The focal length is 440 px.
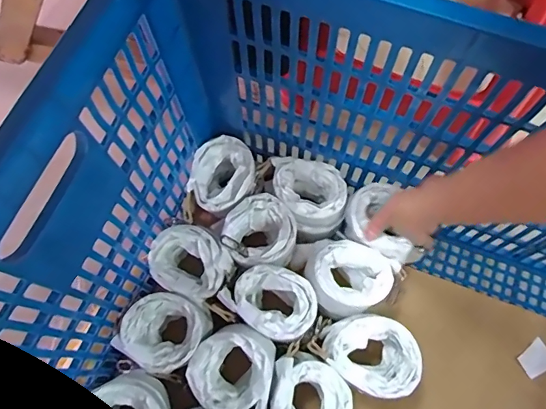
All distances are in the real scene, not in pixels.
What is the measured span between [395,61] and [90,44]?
0.811 ft

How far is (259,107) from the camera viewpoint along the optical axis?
0.544m

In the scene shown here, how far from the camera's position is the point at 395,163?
549 millimetres

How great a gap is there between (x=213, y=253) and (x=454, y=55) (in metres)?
0.357

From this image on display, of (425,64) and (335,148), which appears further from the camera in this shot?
(335,148)

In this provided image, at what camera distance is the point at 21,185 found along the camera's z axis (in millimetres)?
313

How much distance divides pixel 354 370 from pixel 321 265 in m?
0.129

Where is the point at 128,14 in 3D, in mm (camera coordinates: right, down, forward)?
(-119, -156, 361)

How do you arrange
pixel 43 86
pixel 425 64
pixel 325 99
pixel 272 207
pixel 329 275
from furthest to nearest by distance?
pixel 272 207 → pixel 329 275 → pixel 325 99 → pixel 425 64 → pixel 43 86

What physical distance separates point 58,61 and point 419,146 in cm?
36.2

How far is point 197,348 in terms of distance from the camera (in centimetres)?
52.7

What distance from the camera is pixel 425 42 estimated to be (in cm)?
34.8

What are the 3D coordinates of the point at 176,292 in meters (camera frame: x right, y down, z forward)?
(-0.123, 0.112, 0.563)

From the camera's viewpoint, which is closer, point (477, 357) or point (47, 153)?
point (47, 153)

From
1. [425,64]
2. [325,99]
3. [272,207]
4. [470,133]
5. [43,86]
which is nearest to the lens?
[43,86]

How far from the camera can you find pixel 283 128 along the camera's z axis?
57.2 cm

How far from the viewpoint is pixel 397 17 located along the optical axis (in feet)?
1.110

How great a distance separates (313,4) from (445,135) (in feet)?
0.631

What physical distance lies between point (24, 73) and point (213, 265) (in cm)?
53.3

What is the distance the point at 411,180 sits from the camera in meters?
0.561

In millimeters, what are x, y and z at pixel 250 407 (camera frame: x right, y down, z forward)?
(-26, 235, 510)

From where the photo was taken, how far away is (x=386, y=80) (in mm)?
408

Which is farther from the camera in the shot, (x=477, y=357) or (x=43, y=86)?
(x=477, y=357)
